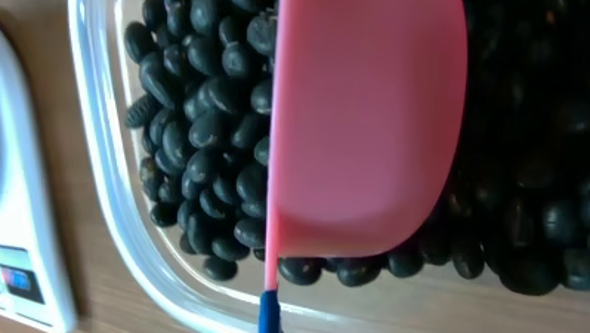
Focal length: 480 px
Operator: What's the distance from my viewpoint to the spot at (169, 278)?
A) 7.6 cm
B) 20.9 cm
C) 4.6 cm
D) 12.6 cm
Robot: D) 12.6 cm
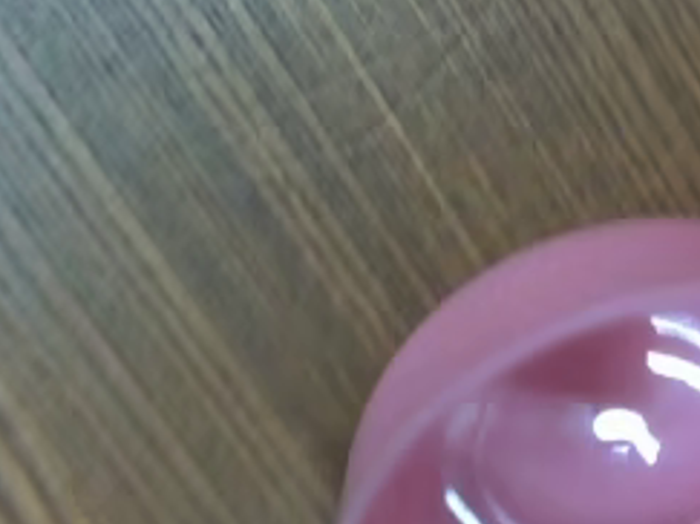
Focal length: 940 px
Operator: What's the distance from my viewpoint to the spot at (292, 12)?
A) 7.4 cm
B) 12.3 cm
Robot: B) 12.3 cm
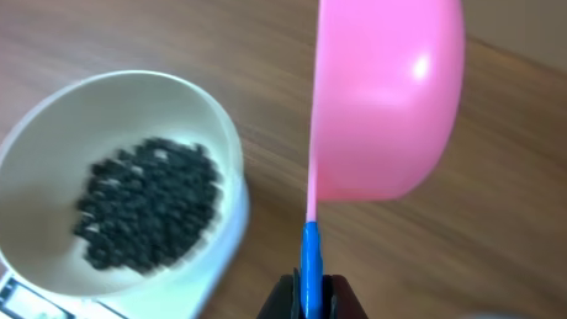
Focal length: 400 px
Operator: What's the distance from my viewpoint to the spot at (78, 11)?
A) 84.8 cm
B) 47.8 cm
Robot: B) 47.8 cm
